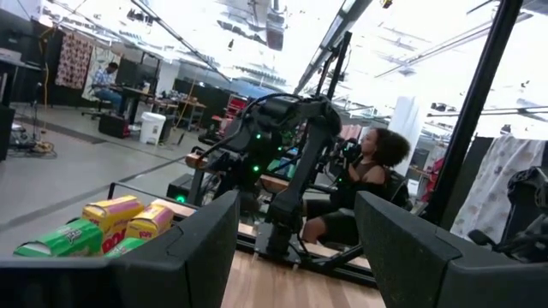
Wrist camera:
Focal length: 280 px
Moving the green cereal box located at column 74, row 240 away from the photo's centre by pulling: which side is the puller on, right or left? Left.
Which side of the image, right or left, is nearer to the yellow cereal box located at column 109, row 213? Left.
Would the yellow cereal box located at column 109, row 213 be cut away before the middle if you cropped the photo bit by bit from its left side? Yes.
